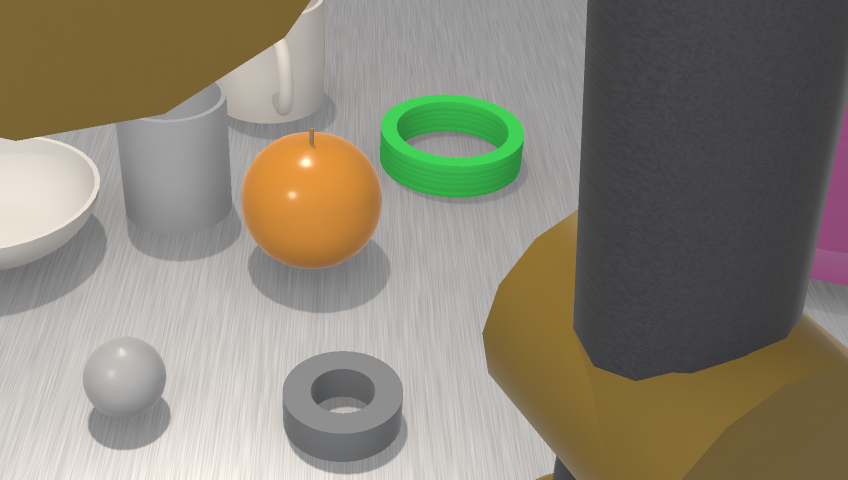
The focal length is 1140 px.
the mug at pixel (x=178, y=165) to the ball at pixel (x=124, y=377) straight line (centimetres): 16.7
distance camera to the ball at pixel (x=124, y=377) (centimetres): 54.3
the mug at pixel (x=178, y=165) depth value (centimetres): 67.0
